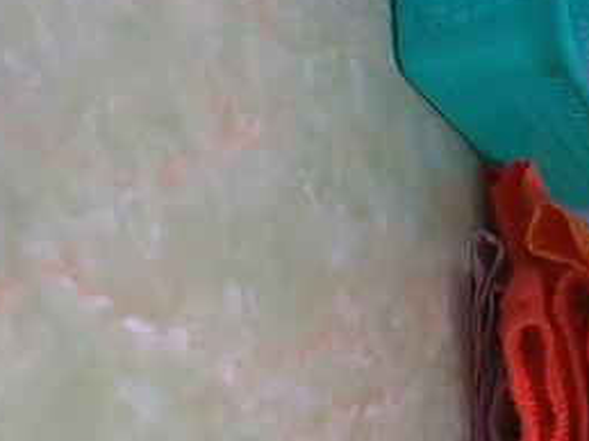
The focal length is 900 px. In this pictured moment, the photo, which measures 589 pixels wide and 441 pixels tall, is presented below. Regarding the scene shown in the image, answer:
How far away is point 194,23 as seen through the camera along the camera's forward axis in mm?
344

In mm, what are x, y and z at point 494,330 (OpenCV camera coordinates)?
(127, 70, 586)

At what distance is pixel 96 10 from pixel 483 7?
0.27 m

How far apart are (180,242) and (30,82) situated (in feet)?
0.27

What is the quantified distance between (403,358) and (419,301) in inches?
1.74

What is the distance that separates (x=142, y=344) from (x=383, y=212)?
22.1 cm

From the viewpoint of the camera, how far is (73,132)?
271 millimetres

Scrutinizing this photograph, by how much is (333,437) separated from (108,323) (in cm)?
15.3

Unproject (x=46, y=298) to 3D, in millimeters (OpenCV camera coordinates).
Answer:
(-70, 22, 250)

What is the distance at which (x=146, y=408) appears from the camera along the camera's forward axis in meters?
0.28

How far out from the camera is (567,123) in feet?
1.82

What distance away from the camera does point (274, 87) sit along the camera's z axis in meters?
0.39

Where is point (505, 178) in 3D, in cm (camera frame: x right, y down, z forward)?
(14.7, -3.0, 63.8)

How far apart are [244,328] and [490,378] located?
0.27m

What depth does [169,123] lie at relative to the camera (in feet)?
1.04

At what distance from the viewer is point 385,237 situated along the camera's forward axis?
47.8cm

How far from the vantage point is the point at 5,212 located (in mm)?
241

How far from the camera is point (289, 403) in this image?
0.36 metres
